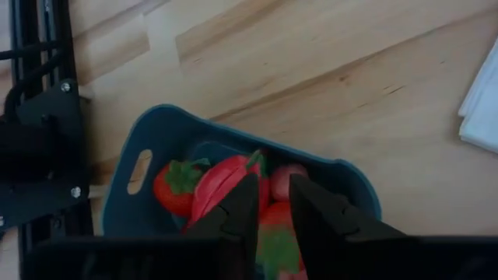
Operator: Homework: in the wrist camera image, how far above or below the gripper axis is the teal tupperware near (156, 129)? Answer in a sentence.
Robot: I'd say 0.3 centimetres up.
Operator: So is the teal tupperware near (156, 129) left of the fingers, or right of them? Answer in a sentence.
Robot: Pretty sure it's left.
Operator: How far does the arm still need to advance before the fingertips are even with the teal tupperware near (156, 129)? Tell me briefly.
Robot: 7.5 centimetres.
